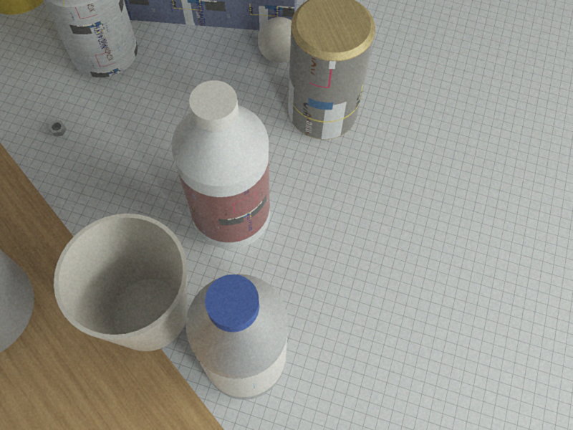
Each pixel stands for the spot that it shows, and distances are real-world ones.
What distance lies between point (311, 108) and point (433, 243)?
0.16 metres

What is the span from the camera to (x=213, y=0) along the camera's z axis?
23.15 inches

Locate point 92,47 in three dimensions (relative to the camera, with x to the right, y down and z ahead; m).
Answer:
(-0.175, -0.151, 0.548)

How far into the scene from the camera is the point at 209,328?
0.35 meters

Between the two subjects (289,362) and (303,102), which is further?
(303,102)

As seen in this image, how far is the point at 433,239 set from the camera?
1.736ft

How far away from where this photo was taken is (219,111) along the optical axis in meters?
0.38

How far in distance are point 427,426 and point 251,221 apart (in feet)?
0.69

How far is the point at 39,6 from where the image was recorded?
63.0 centimetres

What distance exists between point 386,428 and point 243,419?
10.9 centimetres

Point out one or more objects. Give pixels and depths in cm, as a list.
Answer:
- bottle [223,167]: 40.7 cm
- can [328,65]: 46.7 cm

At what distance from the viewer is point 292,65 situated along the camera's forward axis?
50.0 centimetres

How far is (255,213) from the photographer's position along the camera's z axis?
47.8 cm

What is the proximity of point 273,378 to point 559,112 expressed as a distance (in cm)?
37.9

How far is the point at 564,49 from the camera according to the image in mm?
618

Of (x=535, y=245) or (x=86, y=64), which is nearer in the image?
(x=535, y=245)

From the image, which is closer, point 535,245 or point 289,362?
point 289,362

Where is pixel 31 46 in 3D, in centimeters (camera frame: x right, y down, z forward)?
(-25.6, -16.9, 60.9)
